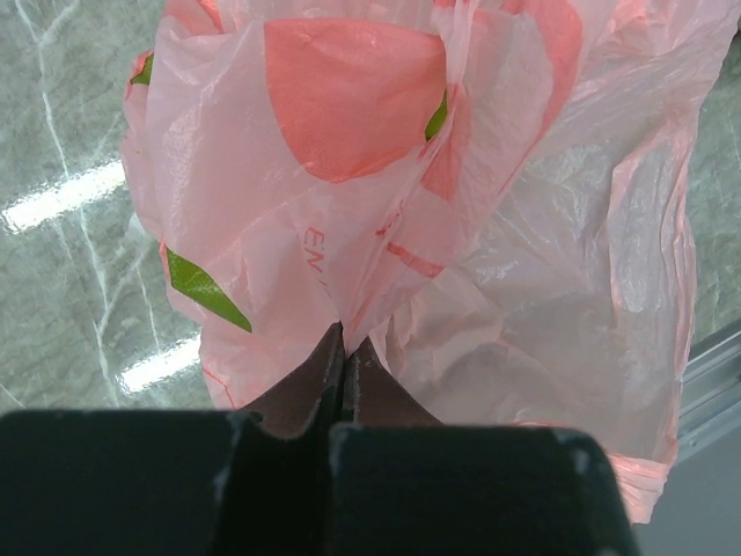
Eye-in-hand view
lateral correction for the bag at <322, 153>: 11 mm left
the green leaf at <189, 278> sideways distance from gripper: 62 mm left
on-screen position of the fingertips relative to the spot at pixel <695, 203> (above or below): below
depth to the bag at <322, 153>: 158 mm
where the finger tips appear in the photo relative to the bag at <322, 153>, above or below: below
